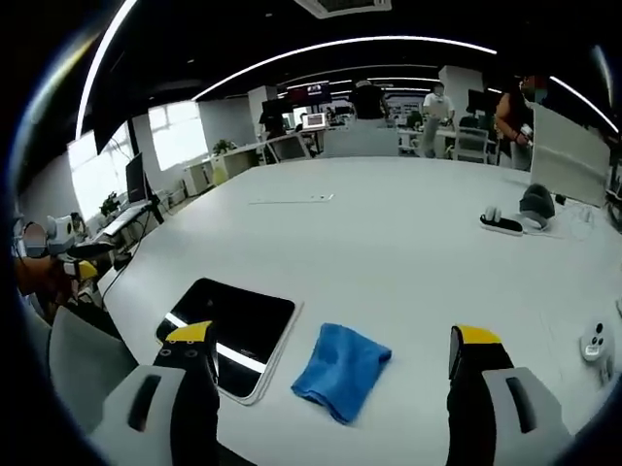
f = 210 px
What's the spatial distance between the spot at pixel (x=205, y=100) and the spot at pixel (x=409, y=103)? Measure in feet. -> About 18.2 feet.
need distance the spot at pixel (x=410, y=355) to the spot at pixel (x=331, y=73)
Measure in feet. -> About 20.2 feet.
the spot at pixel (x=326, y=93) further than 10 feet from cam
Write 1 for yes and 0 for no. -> 0
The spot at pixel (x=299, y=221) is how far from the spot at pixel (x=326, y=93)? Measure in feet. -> About 8.5 feet.
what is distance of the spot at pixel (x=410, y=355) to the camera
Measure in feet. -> About 0.6 feet.
